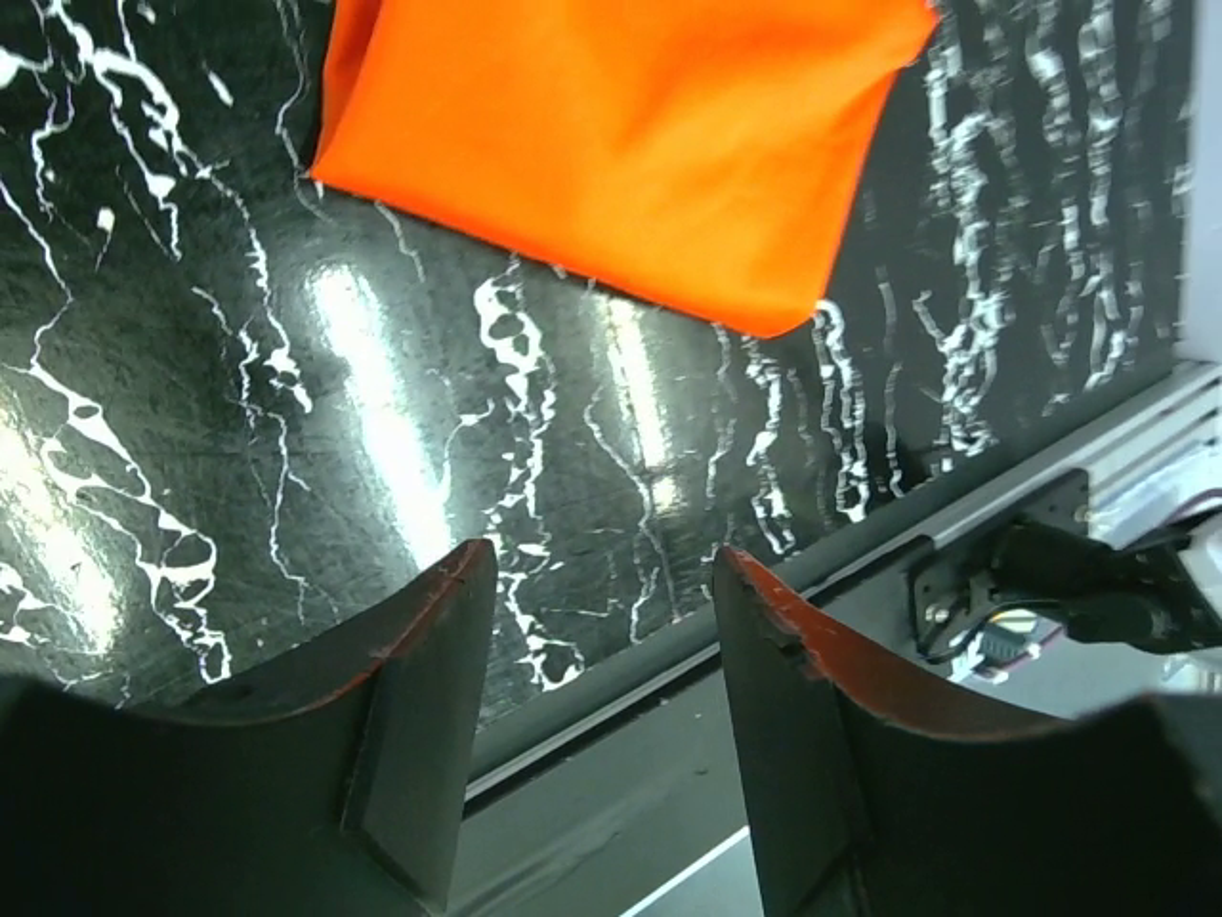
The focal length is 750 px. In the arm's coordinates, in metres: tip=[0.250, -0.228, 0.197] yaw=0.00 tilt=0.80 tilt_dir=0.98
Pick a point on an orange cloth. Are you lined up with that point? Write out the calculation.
Orange cloth: pixel (663, 148)
Going straight down, the gripper lands at: (380, 421)
Error right in the picture ~ 0.107 m
Error up in the picture ~ 0.110 m
Picture right, in the arm's axes = (cos(yaw), sin(yaw)) = (cos(0.00), sin(0.00)) = (1.000, 0.000)
Picture up, in the arm's axes = (-sin(yaw), cos(yaw)) = (0.000, 1.000)
Move = error right * picture right + error up * picture up = 0.107 * (1.000, 0.000) + 0.110 * (0.000, 1.000) = (0.107, 0.110) m
Goal = tip + move = (0.250, -0.228) + (0.107, 0.110) = (0.357, -0.118) m
Distance to move = sqrt(0.107**2 + 0.110**2) = 0.153 m
Lined up (within 0.02 m)? 0.153 >= 0.02, so no
